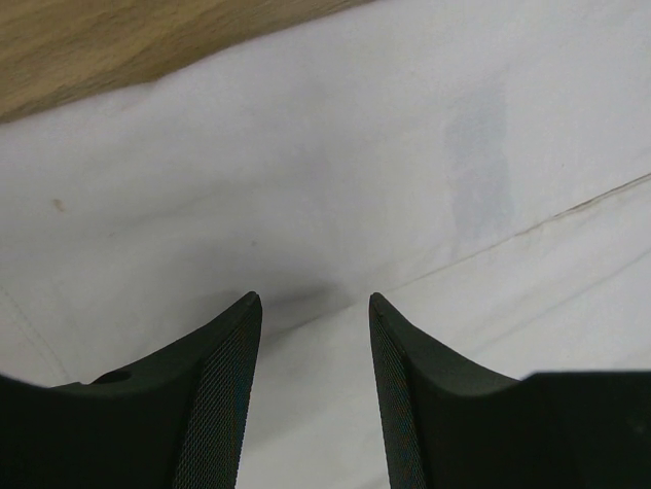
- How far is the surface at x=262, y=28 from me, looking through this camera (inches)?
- Its depth is about 5 inches.
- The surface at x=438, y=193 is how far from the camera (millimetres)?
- 170 millimetres from the camera.
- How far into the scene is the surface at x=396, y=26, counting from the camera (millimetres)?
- Roughly 147 millimetres from the viewpoint.
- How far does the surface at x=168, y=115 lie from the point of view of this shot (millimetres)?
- It's roughly 134 millimetres from the lens.
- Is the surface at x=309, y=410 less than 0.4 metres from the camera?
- Yes.
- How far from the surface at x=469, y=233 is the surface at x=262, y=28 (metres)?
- Around 0.12 metres, point to point.
